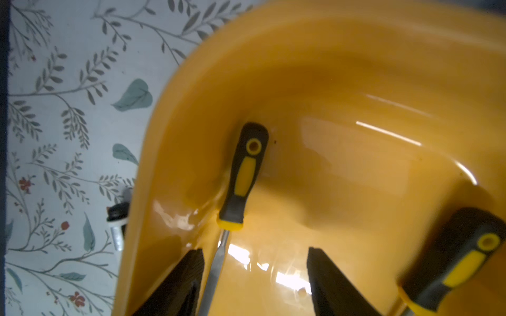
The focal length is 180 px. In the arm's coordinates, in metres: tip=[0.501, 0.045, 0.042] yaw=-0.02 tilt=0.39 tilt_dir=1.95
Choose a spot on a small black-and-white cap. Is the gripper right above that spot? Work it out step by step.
Small black-and-white cap: pixel (116, 216)
Where the gripper would land: (258, 234)
Error right in the picture ≈ -0.097 m
Error up in the picture ≈ 0.010 m
Picture right, in the arm's axes = (cos(yaw), sin(yaw)) = (cos(-0.02), sin(-0.02)) = (1.000, -0.020)
Picture up, in the arm's axes = (-sin(yaw), cos(yaw)) = (0.020, 1.000)
Move = error right * picture right + error up * picture up = -0.097 * (1.000, -0.020) + 0.010 * (0.020, 1.000) = (-0.097, 0.012) m
Target = tip + move = (0.501, 0.045) + (-0.097, 0.012) = (0.404, 0.057) m
Distance to move = sqrt((-0.097)^2 + 0.012^2) = 0.098 m
Lined up (within 0.02 m)? 0.098 >= 0.02, so no
